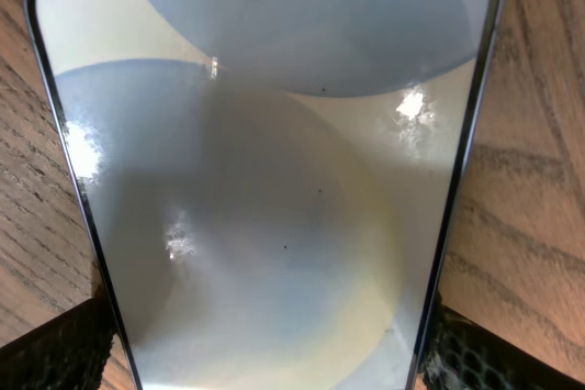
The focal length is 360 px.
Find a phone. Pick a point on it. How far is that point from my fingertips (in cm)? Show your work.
Where the fingertips would meet: pixel (264, 319), depth ≈ 9.5 cm
Phone: pixel (265, 114), depth ≈ 6.4 cm
Forward = object depth - fingertip depth = 6.4 - 9.5 = -3.1 cm
Right of the fingertips ≈ 0.0 cm
Down from the fingertips ≈ -4.8 cm
Straight-line distance = √(forward² + right² + down²) = √((-3.1)² + 0.0² + (-4.8)²) = 5.7 cm
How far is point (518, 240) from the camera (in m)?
0.08
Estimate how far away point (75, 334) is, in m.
0.08
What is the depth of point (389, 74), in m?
0.06
